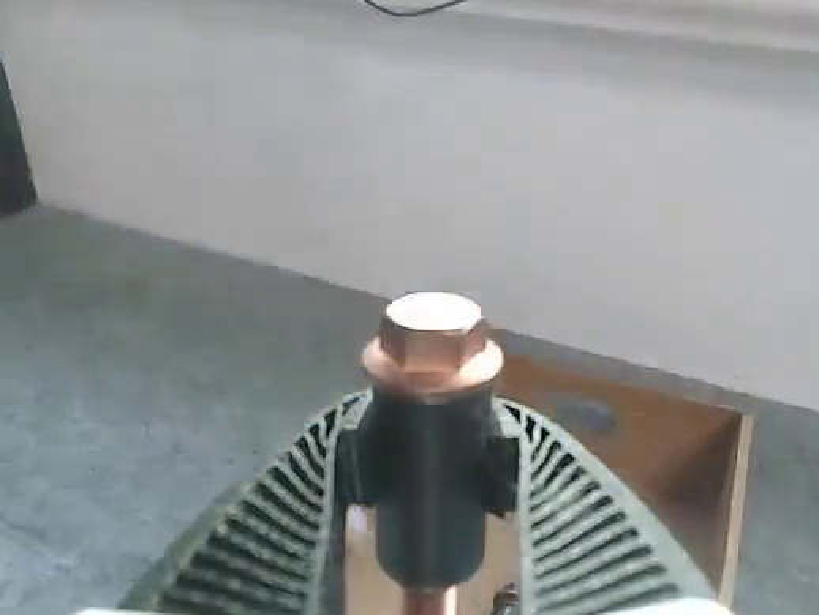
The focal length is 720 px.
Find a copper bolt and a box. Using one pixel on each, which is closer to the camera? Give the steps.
Copper bolt: at (434, 350), depth ≈ 10.9 cm
Box: at (680, 451), depth ≈ 40.2 cm
Comparison: 10.9 < 40.2
Closer to the camera: copper bolt
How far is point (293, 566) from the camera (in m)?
0.086
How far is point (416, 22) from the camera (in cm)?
47.1
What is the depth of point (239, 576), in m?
0.083
